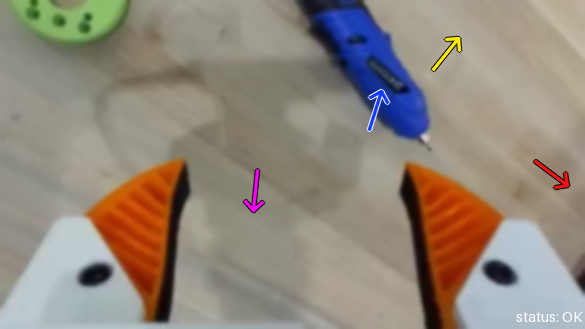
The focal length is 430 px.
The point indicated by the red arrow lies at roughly 517mm from the camera.
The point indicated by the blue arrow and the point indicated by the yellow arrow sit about 136mm from each other.
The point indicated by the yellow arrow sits 429mm from the camera.
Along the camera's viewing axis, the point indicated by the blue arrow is 353mm out.
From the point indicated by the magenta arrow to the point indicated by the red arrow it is 381mm.
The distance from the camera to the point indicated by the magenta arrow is 425mm.
